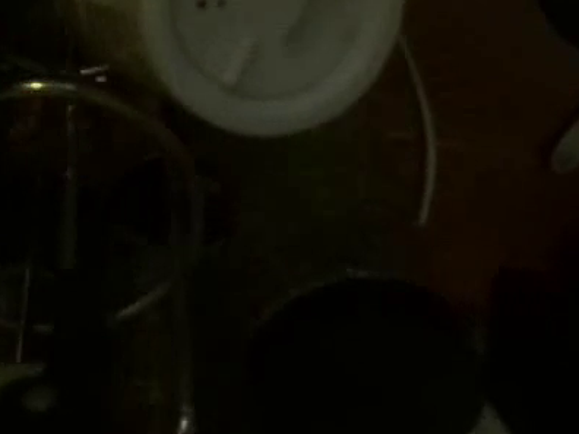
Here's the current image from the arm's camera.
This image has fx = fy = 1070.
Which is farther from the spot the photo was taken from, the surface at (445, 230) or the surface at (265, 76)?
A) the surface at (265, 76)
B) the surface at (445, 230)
B) the surface at (445, 230)
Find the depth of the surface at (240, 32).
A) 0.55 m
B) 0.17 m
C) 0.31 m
B) 0.17 m
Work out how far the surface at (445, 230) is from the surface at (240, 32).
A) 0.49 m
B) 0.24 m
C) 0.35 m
C) 0.35 m
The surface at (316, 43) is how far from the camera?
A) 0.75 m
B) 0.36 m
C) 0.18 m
C) 0.18 m
